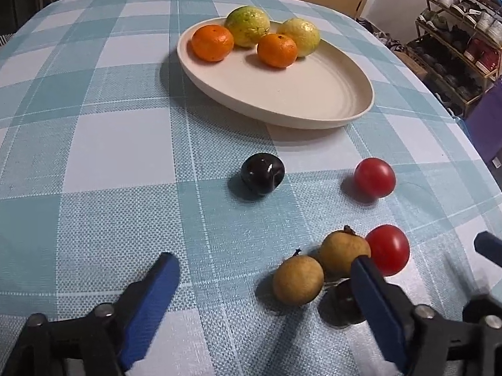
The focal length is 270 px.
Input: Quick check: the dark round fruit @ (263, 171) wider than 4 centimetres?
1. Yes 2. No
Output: 2. No
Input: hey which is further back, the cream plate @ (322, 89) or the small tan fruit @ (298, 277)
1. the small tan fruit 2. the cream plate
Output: 2. the cream plate
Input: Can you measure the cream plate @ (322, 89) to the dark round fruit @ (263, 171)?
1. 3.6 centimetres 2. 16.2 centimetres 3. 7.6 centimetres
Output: 2. 16.2 centimetres
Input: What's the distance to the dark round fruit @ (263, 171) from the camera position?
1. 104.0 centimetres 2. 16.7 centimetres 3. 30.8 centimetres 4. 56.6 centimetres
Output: 2. 16.7 centimetres
